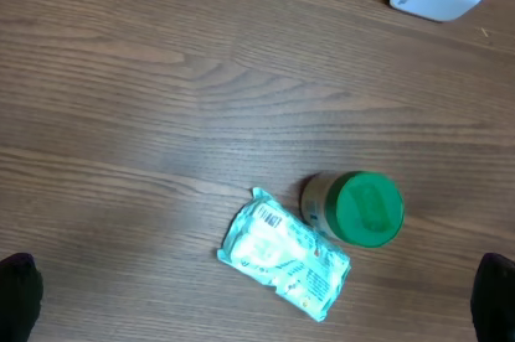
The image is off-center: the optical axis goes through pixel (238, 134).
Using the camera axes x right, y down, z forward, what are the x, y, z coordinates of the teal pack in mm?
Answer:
(36, 110, 384)
